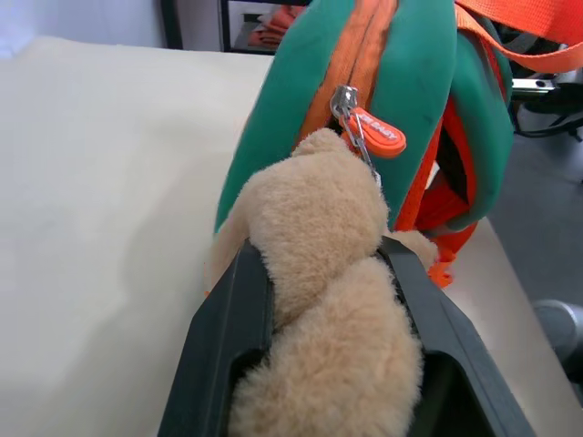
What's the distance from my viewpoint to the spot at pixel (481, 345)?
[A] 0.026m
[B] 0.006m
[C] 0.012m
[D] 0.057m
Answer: D
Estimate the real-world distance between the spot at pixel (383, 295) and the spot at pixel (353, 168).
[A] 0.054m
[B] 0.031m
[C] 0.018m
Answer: B
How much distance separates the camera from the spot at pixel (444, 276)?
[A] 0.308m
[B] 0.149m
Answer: A
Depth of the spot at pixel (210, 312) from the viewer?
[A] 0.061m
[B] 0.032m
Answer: A
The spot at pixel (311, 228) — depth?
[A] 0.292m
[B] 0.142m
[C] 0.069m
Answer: C
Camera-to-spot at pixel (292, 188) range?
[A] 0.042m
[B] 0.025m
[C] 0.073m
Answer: C
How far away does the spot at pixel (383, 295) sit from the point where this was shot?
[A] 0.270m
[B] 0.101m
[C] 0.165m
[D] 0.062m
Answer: D
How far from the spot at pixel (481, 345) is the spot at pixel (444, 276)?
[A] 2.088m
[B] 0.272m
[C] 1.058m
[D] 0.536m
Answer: B
